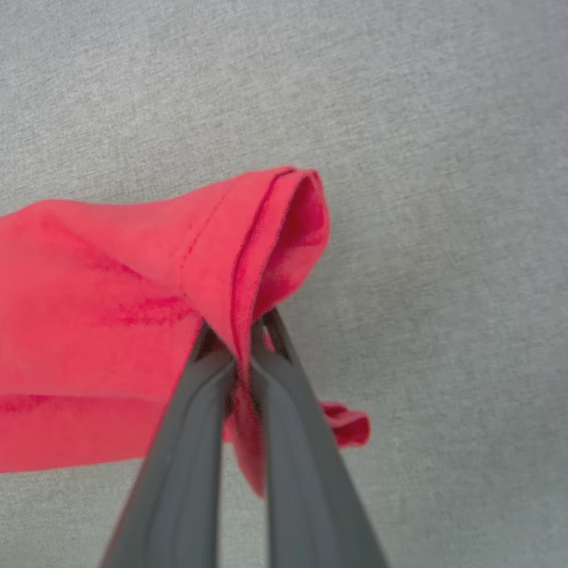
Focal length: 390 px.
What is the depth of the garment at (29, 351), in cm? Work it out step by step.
Physical size ≈ 14.7 cm
Edge pixels: (21, 210), (37, 468)
Apparent size = sqrt((37 - 21)^2 + (468 - 210)^2) = 258 px
Distance = focal length * physical size / apparent size = 390 * 14.7 / 258 = 22.2 cm
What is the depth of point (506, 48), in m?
0.172
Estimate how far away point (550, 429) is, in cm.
15.4
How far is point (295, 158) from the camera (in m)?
0.189
